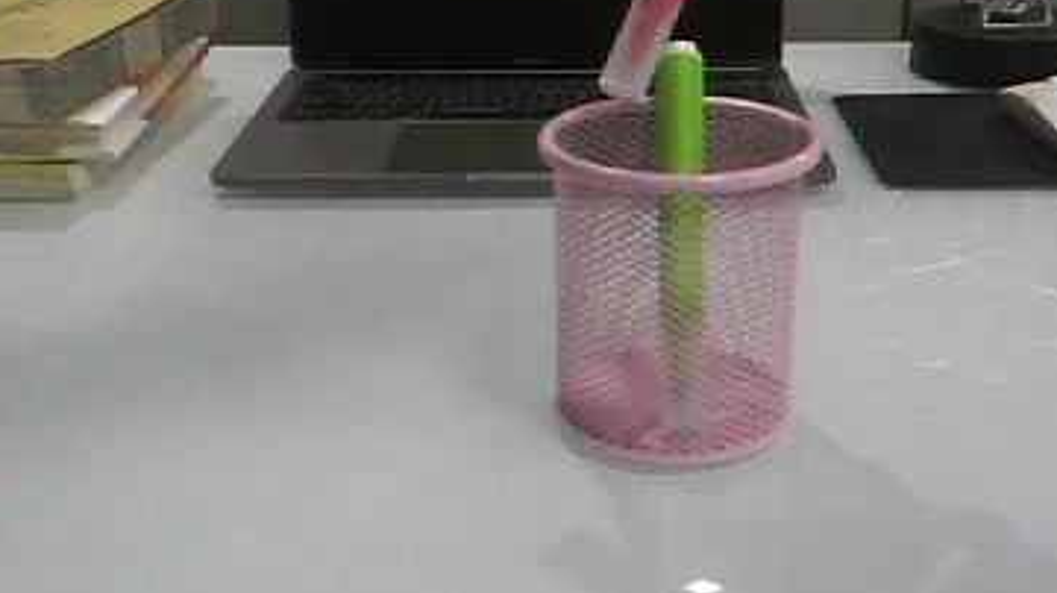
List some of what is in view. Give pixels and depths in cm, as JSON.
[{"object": "green highlighter pen", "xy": [679, 74], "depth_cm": 48.3}, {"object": "black mouse pad", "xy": [1037, 133], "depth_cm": 73.8}]
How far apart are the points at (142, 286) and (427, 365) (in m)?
0.146
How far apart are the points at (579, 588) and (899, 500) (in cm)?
10.9
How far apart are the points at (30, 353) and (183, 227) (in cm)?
14.0
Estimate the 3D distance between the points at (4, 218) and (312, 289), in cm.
19.0
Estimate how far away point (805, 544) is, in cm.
42.7
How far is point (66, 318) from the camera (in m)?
0.579
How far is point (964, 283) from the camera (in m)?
0.601
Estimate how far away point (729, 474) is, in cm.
46.0
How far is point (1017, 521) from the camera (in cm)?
43.8
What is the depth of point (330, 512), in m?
0.445
